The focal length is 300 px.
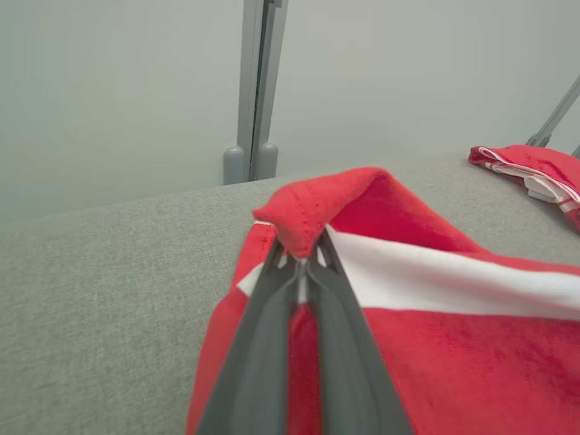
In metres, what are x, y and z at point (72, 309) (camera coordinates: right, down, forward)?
(-0.124, 0.053, 0.176)

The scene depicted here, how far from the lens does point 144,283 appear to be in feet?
0.631

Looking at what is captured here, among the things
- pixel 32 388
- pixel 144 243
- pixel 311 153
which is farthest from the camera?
pixel 311 153

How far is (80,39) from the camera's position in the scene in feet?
1.187

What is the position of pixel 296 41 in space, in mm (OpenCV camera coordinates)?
(10, -284, 467)

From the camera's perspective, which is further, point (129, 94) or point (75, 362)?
point (129, 94)

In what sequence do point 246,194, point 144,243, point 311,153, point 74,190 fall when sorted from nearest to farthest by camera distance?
point 144,243
point 246,194
point 74,190
point 311,153

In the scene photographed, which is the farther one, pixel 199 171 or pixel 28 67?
pixel 199 171

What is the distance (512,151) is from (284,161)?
1.329 ft

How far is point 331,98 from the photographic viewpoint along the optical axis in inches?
22.37

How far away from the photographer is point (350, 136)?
2.154 feet

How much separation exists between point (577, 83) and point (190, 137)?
4.054 feet

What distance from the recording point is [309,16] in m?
0.448

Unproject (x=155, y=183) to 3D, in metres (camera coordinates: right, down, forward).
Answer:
(-0.237, -0.061, 0.538)

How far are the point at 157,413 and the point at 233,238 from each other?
117 mm

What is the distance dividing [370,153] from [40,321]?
0.681m

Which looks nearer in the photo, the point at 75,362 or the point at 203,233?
the point at 75,362

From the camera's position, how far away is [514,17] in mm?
600

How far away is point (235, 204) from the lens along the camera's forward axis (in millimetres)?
263

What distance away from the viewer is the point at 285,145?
60.6 cm

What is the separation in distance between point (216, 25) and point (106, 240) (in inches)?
13.45

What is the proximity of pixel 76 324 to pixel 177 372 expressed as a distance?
6.6cm

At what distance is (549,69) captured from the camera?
30.53 inches
